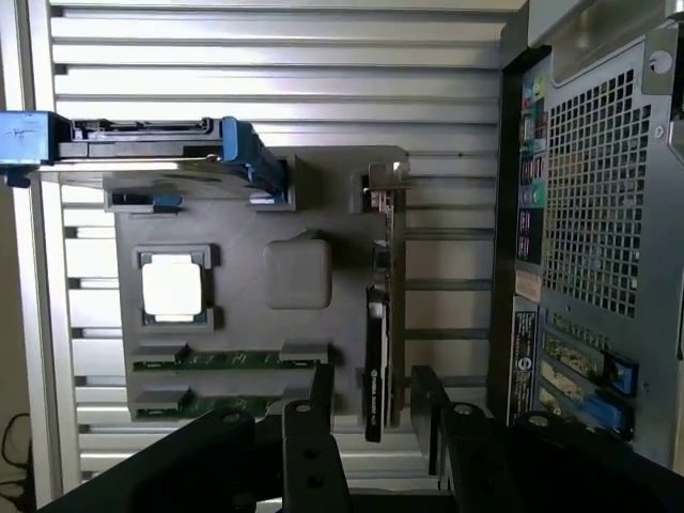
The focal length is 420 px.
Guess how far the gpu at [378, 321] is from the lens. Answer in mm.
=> 246 millimetres
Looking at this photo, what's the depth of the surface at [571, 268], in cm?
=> 23.6 centimetres
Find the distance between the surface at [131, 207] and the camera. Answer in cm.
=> 27.6 centimetres
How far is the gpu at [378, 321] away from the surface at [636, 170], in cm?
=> 14.5 centimetres
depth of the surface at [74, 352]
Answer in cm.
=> 33.3 centimetres
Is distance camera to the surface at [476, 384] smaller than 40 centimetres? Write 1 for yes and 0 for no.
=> 1
